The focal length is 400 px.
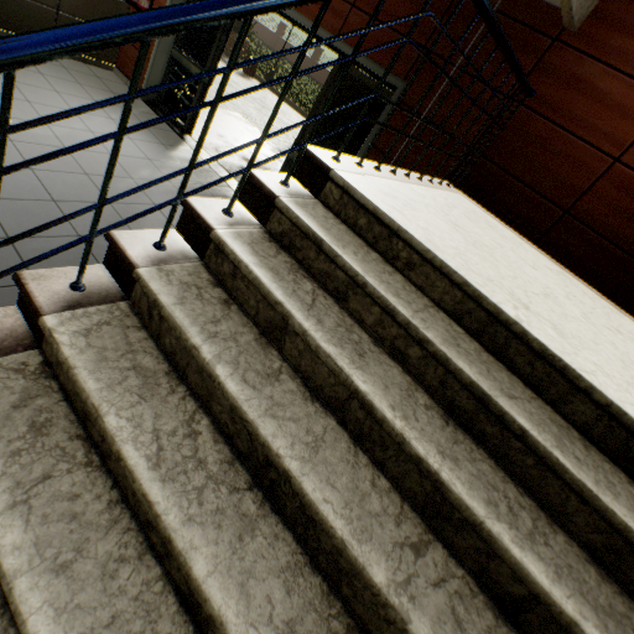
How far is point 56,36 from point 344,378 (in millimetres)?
1208

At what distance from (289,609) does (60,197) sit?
12.2ft

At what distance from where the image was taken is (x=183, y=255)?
5.44 feet

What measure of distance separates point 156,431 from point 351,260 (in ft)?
3.12

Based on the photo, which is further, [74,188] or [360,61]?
[360,61]

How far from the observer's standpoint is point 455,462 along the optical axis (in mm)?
1325

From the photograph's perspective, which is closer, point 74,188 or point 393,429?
point 393,429

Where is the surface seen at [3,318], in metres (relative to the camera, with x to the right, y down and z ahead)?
(-1.15, 0.00, 1.41)

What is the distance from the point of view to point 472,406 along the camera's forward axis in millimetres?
1465

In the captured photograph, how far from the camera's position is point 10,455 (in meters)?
1.14

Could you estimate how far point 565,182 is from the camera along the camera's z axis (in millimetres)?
3363

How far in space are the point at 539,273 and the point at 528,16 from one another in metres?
2.35

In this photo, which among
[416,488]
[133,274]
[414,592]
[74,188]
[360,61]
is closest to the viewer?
[414,592]

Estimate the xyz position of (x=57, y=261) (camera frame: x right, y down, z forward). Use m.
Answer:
(-1.96, -0.42, 2.89)

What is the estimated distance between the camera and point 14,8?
16.6 ft

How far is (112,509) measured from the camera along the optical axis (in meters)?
1.19

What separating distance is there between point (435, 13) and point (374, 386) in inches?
156

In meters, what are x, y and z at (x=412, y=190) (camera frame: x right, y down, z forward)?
(0.62, -0.84, 2.56)

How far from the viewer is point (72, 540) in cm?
109

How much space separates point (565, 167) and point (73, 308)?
3.76 meters

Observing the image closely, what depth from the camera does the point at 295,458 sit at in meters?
1.22

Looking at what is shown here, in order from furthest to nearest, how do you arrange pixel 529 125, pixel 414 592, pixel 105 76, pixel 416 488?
1. pixel 105 76
2. pixel 529 125
3. pixel 416 488
4. pixel 414 592
